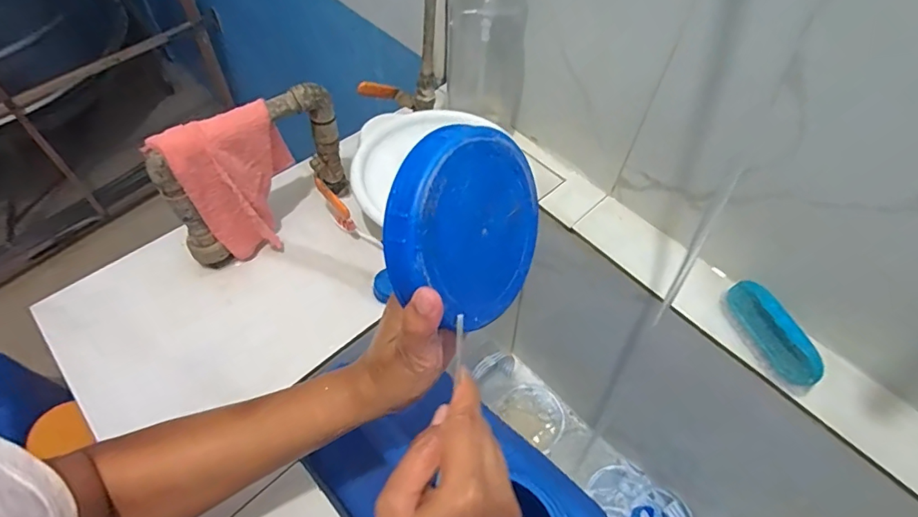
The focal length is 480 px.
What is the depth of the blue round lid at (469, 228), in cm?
28.8
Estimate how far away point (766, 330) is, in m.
0.51
